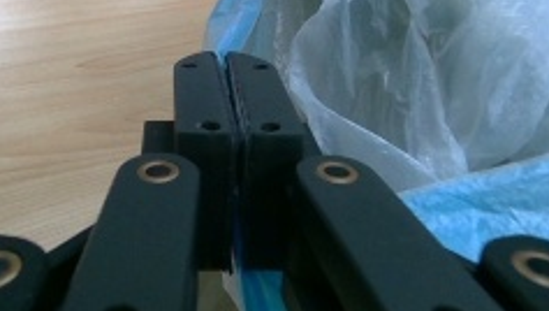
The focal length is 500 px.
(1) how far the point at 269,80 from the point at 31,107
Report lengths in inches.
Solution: 9.2 inches
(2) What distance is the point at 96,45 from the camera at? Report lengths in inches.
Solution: 13.6 inches
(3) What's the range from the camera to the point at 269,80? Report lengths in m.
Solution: 0.105 meters
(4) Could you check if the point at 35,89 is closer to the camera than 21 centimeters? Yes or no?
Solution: no
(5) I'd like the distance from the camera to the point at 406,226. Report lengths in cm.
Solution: 6.7 centimeters
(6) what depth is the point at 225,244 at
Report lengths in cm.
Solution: 9.0 centimeters
